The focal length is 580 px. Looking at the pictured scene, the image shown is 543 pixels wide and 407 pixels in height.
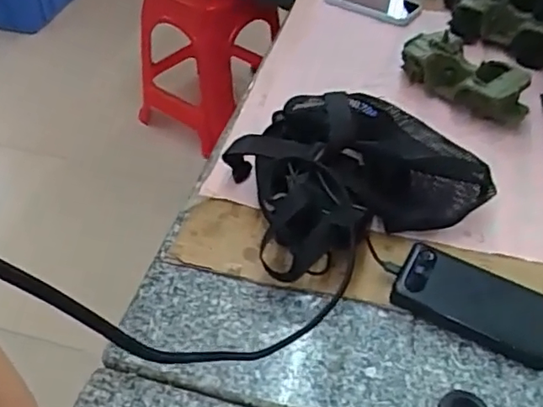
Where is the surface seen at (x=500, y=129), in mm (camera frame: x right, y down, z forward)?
(329, -107, 831)

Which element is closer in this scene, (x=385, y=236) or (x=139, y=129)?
(x=385, y=236)

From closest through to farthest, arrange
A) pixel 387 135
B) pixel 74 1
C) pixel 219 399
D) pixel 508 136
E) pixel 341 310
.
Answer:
1. pixel 219 399
2. pixel 341 310
3. pixel 387 135
4. pixel 508 136
5. pixel 74 1

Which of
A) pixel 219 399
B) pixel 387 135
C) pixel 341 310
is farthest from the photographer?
pixel 387 135

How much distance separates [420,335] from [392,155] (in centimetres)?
20.4

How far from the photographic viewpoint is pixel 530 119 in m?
0.84

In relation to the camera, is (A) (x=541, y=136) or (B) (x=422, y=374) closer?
(B) (x=422, y=374)

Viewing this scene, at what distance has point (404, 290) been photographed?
1.884 feet

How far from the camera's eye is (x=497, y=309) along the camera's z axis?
0.57 meters

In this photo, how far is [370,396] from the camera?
52.5cm

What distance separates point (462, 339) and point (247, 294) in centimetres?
21.9

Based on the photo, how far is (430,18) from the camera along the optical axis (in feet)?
3.71

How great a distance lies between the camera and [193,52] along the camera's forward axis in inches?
85.63

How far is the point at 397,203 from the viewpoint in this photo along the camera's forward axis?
2.162 feet

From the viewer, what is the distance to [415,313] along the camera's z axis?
0.59 metres

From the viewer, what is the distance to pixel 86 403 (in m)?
0.52

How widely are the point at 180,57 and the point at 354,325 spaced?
178.5cm

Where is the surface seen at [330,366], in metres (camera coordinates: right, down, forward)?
(0.055, 0.153, 0.545)

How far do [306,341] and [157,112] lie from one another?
1.58m

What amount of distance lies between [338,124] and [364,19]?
23.92 inches

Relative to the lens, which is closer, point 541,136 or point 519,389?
point 519,389

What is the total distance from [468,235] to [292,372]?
27.6 centimetres

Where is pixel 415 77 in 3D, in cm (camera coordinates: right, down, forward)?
(22.1, -19.3, 89.0)
